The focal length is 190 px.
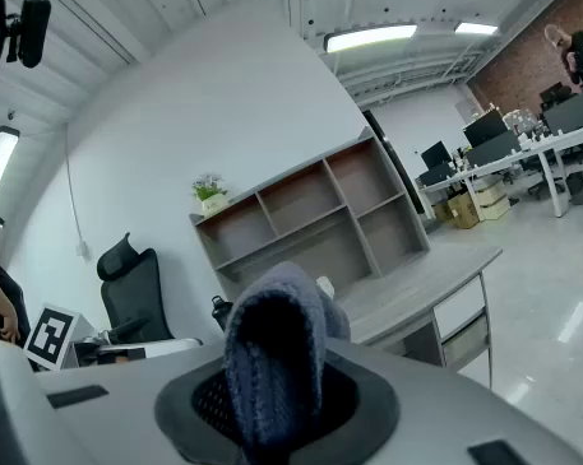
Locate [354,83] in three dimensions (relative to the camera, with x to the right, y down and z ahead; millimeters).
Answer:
(1054, -2495, 2700)

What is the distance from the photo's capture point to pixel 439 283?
0.495 meters

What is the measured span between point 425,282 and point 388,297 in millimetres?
132

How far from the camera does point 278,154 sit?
894 mm

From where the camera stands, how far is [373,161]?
2.840 ft

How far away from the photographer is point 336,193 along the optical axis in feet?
2.688

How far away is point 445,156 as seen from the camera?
101.59 inches

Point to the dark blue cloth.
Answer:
(273, 354)

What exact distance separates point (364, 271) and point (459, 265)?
16.76 inches

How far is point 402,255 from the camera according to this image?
0.863 meters

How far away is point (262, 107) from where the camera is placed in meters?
0.901

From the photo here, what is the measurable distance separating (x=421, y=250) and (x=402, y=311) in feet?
1.496

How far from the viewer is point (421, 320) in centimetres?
44.3

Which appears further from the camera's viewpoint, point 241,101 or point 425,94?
point 425,94

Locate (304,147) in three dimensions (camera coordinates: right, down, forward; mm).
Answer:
(63, -415, 892)

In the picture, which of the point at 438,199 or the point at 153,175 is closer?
the point at 153,175

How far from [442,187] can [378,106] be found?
2.132 meters

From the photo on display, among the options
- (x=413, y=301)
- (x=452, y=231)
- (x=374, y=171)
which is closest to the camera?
(x=413, y=301)
